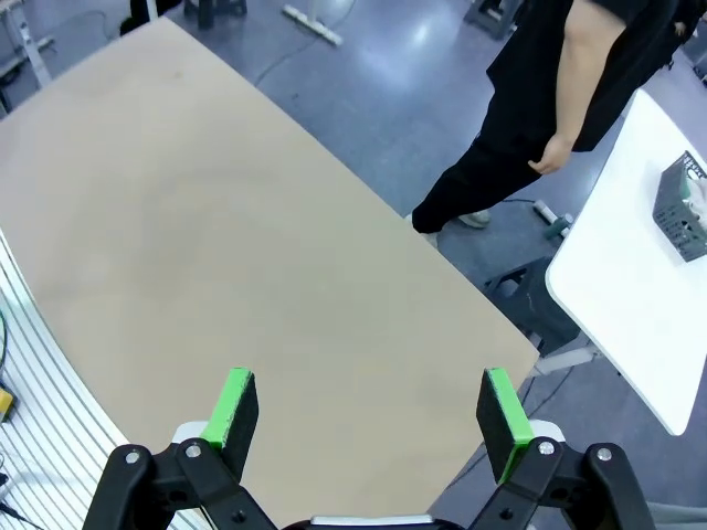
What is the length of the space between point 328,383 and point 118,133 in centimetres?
63.0

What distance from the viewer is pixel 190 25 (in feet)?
6.565

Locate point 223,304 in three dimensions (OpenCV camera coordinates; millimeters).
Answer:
(-208, 48, 609)

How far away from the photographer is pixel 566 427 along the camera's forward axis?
157.9 centimetres

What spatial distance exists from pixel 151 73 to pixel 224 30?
5.548 ft

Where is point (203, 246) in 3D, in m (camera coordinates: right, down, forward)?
(-0.252, -0.045, 0.634)

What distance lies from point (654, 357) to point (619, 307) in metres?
0.168

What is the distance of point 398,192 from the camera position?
1.829 metres

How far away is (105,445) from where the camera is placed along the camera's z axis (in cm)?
60.2

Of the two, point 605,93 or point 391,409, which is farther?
point 605,93

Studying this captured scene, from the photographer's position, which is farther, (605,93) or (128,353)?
(605,93)

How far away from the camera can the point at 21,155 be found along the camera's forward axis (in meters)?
0.611

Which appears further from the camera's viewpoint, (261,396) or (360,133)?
(360,133)

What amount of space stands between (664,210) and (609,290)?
36.9 cm

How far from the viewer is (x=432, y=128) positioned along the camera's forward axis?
2.025 m

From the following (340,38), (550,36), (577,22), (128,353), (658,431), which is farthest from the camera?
(340,38)

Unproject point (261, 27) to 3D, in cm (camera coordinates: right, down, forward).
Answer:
(-57.8, -151.6, 208.9)

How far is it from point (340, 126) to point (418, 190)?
50.4 centimetres

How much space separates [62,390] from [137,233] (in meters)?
0.360

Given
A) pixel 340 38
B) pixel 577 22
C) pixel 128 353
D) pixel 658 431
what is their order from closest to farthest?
pixel 128 353 < pixel 577 22 < pixel 658 431 < pixel 340 38

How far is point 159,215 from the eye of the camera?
25.04 inches

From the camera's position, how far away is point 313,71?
2.016 m

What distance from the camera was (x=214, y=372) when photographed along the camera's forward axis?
1.872 ft
